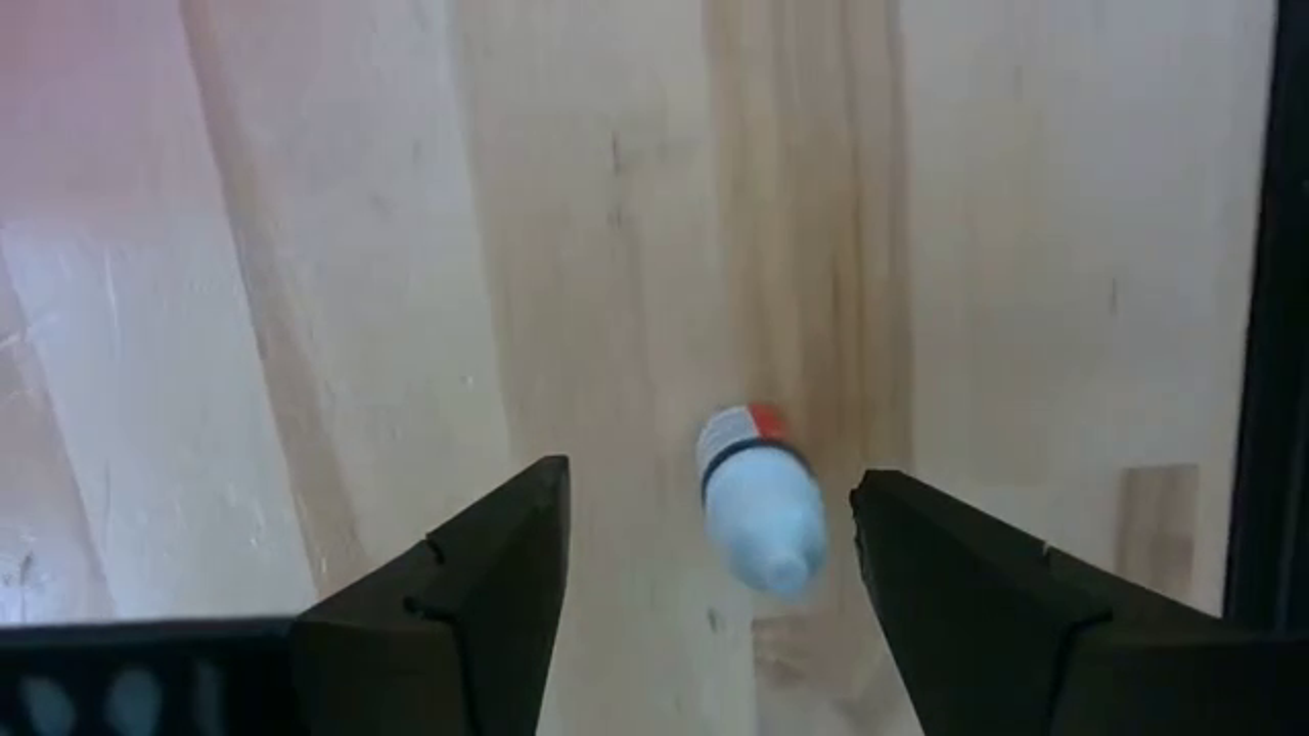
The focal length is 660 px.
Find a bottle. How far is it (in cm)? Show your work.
Pixel: (765, 522)
Edges: (703, 510), (819, 494)
Apparent size = sqrt((819 - 703)**2 + (510 - 494)**2) = 117 px
True size ~ 1.8 cm
Distance = focal length * true size / apparent size = 660 * 1.8 / 117 = 10.2 cm
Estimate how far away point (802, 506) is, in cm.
9.7
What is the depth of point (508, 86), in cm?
11.7
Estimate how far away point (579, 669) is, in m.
0.140
